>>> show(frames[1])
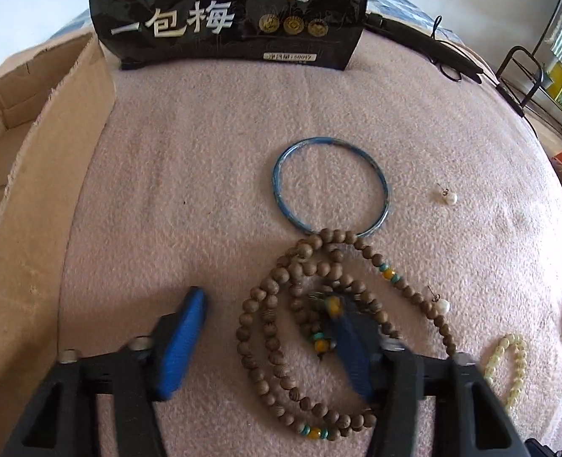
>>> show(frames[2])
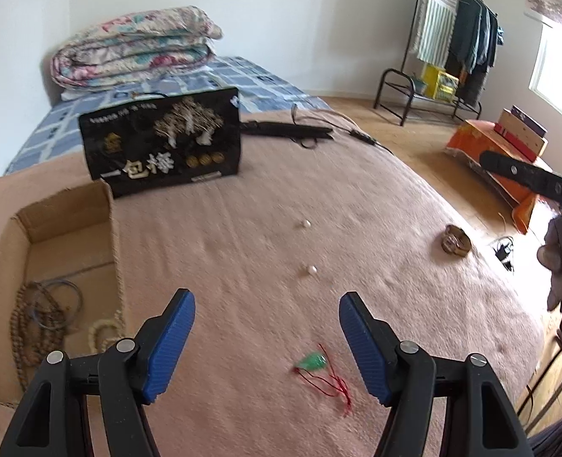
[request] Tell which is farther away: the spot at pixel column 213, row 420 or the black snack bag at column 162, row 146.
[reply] The black snack bag at column 162, row 146
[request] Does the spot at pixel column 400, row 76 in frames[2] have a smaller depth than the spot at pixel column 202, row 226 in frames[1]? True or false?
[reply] False
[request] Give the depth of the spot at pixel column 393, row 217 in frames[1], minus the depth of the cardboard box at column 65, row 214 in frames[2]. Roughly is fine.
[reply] -5 inches
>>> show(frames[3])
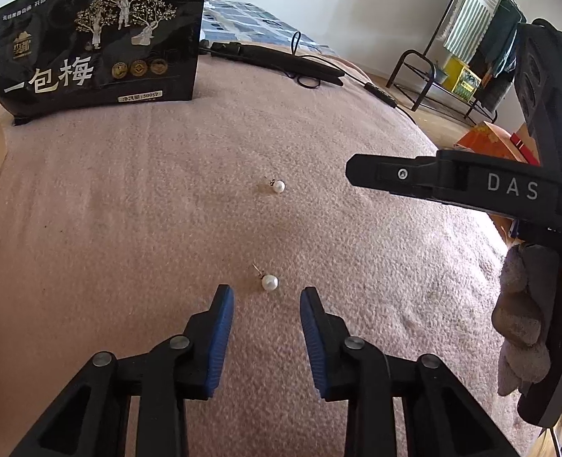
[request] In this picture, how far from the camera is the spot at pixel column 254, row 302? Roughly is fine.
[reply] About 5 inches
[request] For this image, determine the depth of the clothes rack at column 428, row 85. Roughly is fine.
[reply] About 52 inches
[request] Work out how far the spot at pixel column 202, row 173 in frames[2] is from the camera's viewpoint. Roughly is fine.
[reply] About 15 inches
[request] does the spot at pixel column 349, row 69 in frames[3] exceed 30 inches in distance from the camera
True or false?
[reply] False
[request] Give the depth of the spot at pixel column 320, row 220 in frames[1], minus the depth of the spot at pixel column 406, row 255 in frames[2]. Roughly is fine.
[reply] -8 inches
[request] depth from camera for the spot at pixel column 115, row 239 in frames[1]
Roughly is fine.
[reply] About 5 inches
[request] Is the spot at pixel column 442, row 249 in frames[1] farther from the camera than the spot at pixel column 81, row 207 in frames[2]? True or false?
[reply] False
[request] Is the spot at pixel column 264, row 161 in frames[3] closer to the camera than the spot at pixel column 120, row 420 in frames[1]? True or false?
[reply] False
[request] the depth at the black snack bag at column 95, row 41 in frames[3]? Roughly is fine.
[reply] About 6 inches
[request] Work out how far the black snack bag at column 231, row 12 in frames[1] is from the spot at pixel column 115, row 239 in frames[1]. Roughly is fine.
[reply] About 7 inches
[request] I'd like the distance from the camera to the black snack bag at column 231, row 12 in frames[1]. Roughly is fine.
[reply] About 6 inches
